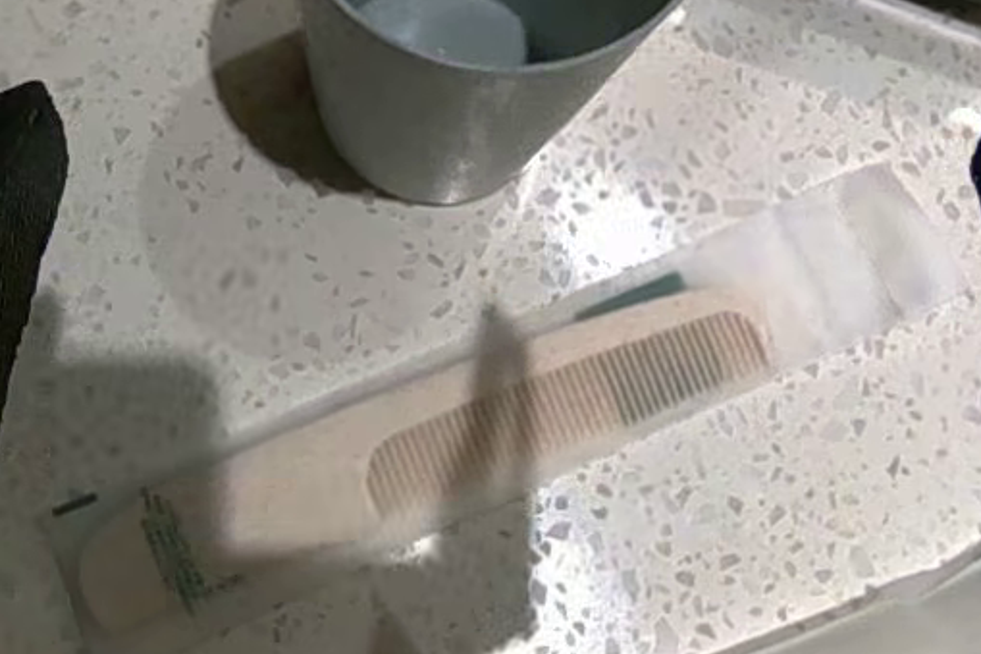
width of the beige comb at (432, 448), in m? Answer in JSON. -> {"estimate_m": 0.032}
Quick one: depth of the beige comb at (432, 448), in m? Answer in JSON. -> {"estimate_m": 0.290}
What is the longest dimension of the beige comb at (432, 448), in m? Answer in JSON. -> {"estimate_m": 0.168}
